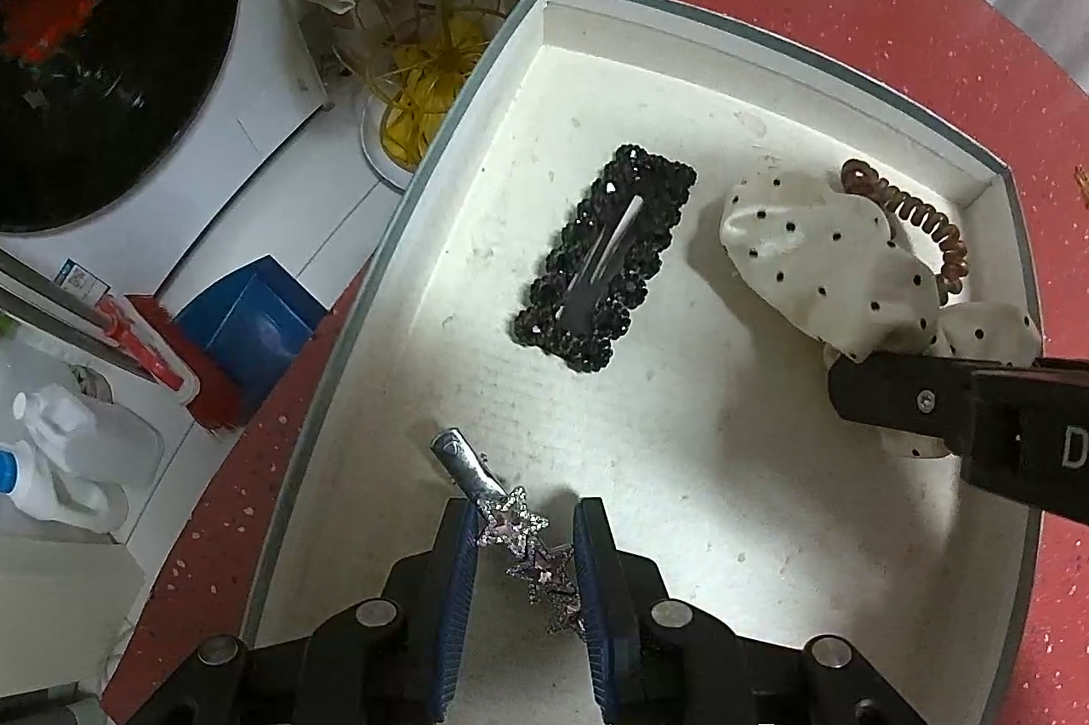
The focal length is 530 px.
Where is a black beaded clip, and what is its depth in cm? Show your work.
Position in the image: (603, 260)
Edges: (561, 230), (648, 279)
Size in pixels = √((648 - 561)² + (279 - 230)²) = 100 px
Real size ≈ 2.9 cm
Distance = focal length × real size / size in pixels = 530 × 2.9 / 100 = 15.4 cm
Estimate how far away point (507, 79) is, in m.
0.162
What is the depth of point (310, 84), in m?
0.769
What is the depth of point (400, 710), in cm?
6.3
